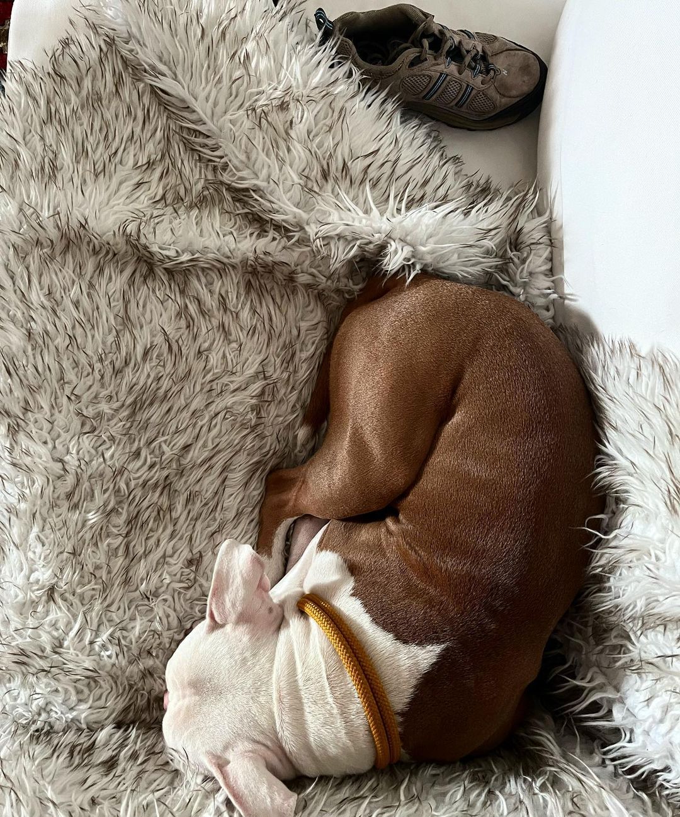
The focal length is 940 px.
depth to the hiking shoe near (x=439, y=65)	1087 mm
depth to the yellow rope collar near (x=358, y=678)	923 mm
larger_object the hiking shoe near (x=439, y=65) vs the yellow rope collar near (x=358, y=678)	the hiking shoe
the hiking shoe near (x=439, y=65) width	103 mm
